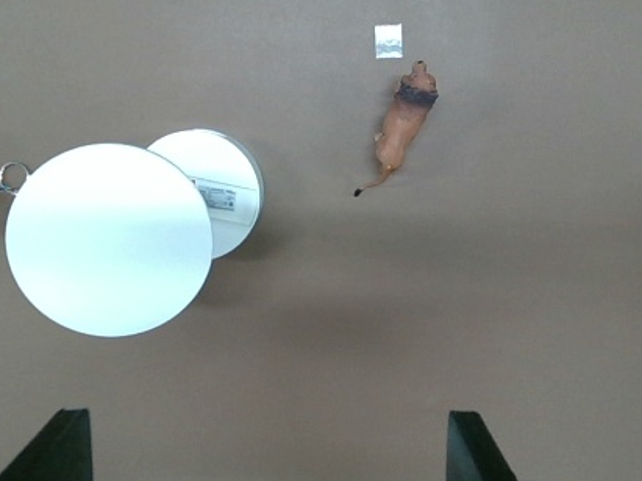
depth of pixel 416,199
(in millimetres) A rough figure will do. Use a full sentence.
The z-distance from the camera to pixel 416,199 is 566 mm.
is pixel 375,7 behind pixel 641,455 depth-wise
No
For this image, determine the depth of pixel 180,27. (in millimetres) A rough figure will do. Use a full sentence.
Pixel 180,27 is at a depth of 530 mm.
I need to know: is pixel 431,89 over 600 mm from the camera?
No
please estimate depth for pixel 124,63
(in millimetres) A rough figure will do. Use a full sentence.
From where the picture was taken, pixel 124,63 is about 536 mm away.
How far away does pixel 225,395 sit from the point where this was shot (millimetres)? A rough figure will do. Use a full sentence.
The distance between the lens and pixel 225,395 is 605 mm.
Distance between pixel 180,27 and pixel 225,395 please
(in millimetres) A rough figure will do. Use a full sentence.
Taking depth into account, pixel 180,27 and pixel 225,395 are 354 mm apart.
